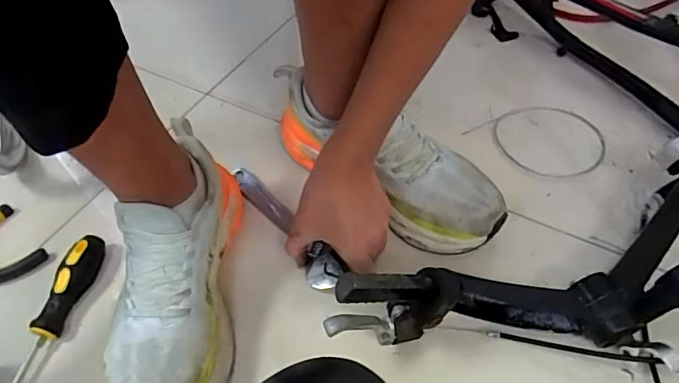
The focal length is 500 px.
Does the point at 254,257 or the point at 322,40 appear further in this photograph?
the point at 254,257

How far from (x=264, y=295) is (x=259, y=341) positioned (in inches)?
1.82

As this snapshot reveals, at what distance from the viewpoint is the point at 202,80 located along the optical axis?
951 mm

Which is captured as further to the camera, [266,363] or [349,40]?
[266,363]

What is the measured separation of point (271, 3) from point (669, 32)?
0.712m

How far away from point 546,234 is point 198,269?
0.335 metres

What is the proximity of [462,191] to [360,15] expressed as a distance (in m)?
0.190

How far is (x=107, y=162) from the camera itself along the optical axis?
37.2 centimetres

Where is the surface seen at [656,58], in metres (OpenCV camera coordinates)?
(0.429, -0.180, 0.673)

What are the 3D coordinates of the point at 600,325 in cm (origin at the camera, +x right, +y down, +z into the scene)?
(21.6, 11.1, 41.1)

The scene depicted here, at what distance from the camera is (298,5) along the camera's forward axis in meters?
0.397

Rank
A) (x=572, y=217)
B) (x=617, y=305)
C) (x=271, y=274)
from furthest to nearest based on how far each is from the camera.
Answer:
(x=572, y=217) > (x=271, y=274) > (x=617, y=305)

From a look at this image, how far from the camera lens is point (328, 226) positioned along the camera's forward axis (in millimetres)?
440

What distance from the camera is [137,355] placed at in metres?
0.392

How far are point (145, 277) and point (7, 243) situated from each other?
0.887 ft

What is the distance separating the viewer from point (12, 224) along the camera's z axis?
0.579 m

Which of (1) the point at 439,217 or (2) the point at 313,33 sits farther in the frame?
(1) the point at 439,217

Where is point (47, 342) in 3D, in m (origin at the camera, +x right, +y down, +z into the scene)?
(-0.275, 0.142, 0.469)

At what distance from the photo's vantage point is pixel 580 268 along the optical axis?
0.466 m

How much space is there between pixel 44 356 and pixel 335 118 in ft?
1.153

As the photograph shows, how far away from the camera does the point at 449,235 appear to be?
46.7 centimetres

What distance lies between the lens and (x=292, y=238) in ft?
1.539

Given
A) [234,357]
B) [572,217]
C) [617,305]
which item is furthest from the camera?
[572,217]
